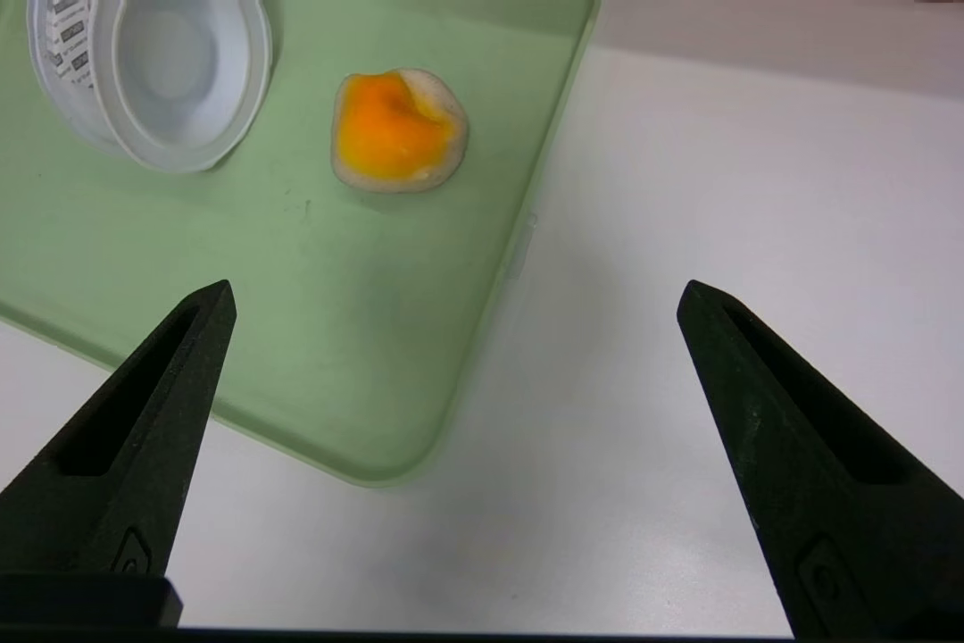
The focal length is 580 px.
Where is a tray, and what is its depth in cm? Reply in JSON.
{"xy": [64, 237], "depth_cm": 33.6}
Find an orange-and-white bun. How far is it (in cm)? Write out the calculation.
Pixel: (397, 119)
Edge pixels: (333, 130), (467, 130)
Size in the image = 467 - 333 = 134 px
Physical size ≈ 5.9 cm
Depth = focal length · physical size / size in the image = 580 · 5.9 / 134 = 25.5 cm
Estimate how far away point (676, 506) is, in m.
0.227
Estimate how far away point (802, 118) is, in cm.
23.8
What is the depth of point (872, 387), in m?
0.215
